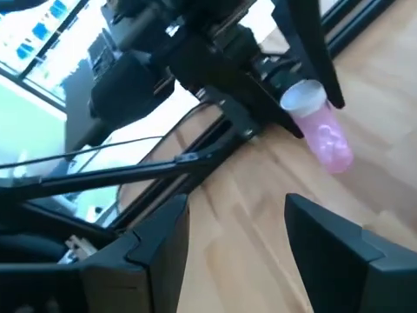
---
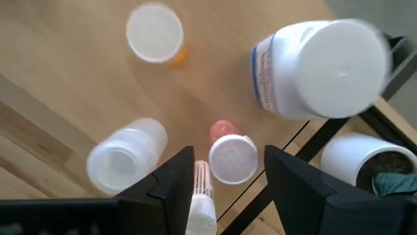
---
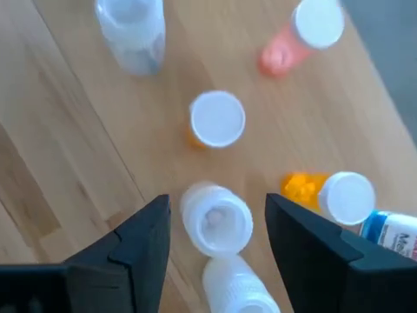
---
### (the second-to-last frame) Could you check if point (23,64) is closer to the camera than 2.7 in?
no

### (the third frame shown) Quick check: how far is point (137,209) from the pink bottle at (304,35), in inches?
10.0

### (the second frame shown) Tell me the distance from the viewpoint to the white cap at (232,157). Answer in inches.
4.1

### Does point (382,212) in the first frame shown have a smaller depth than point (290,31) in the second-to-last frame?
no

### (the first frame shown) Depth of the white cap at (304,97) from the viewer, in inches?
6.8

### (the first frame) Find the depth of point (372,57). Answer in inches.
15.2

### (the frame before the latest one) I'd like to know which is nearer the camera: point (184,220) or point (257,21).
point (184,220)

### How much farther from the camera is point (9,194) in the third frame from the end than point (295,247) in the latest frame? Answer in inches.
11.3

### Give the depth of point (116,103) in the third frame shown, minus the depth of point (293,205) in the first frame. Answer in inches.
3.4

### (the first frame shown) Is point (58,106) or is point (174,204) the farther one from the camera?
point (58,106)

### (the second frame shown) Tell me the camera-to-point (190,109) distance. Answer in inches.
6.5

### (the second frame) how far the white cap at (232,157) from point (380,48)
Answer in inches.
3.0

